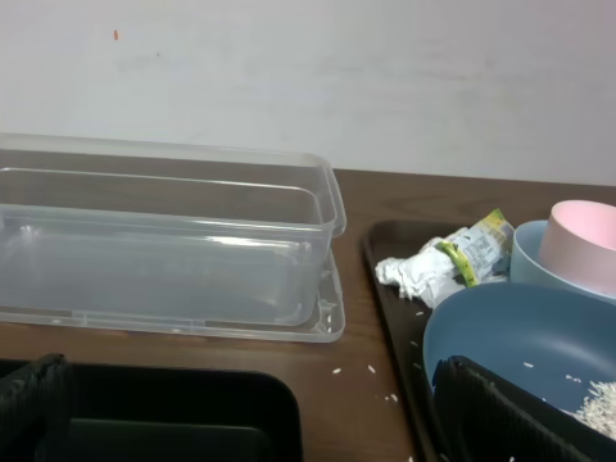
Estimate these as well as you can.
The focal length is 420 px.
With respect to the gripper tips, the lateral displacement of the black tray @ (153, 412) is 61 mm left.
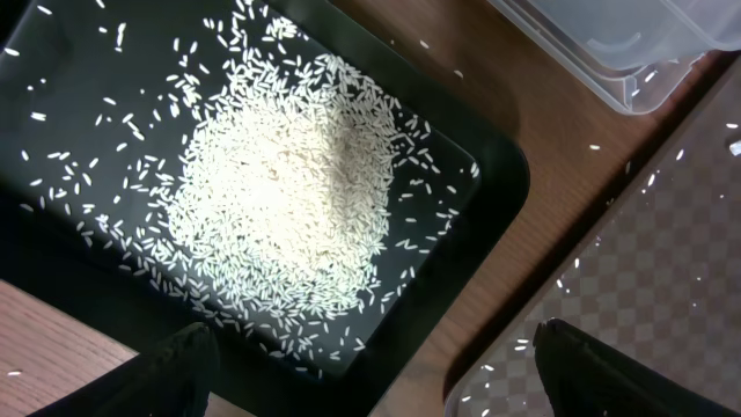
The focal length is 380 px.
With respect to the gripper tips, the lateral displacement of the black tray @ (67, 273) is 159 mm left.
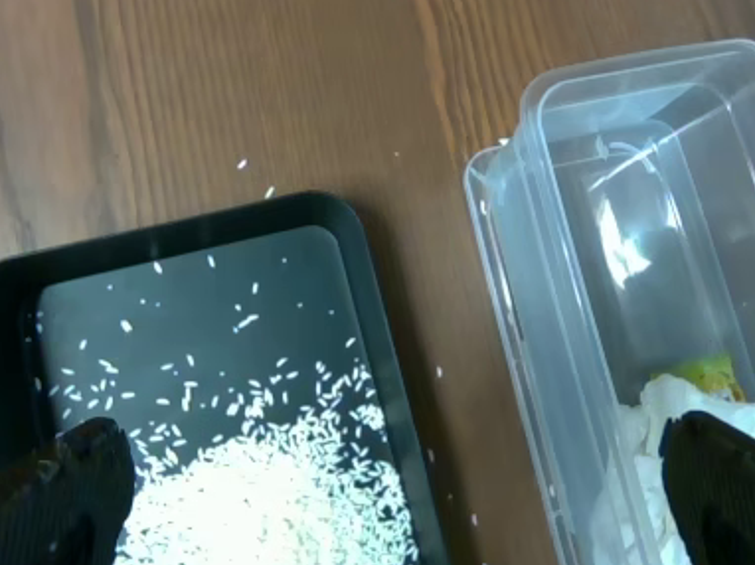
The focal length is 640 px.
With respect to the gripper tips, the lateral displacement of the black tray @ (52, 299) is 172 mm left.
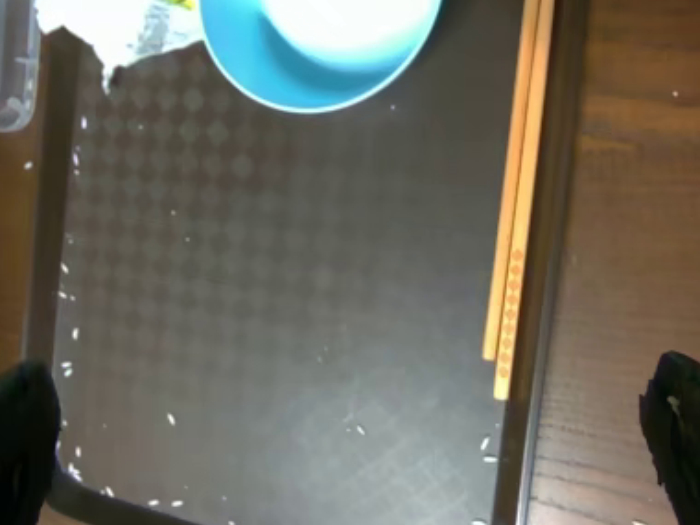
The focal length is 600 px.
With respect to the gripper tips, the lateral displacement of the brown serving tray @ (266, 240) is 42 mm left.
